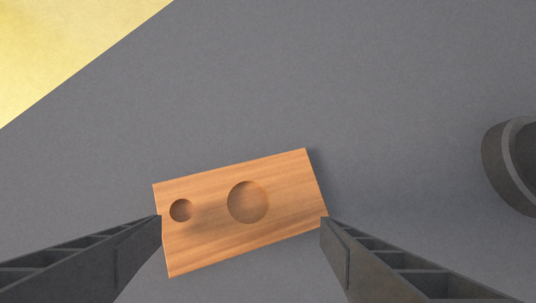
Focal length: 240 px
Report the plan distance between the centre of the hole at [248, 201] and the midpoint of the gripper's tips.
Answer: 0.018 metres
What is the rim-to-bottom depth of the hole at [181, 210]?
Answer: 0.007 metres
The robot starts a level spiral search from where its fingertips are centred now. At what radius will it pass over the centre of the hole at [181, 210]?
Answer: 0.037 metres
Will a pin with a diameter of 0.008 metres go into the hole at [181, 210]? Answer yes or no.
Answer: yes
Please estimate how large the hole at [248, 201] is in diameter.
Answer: 0.028 metres
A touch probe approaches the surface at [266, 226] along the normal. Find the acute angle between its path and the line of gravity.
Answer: 0 degrees
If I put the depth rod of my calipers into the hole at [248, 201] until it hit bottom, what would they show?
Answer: 0.007 metres
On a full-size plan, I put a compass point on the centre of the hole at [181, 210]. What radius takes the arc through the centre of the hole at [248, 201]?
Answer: 0.041 metres
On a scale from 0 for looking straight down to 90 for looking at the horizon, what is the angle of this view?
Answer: 21 degrees
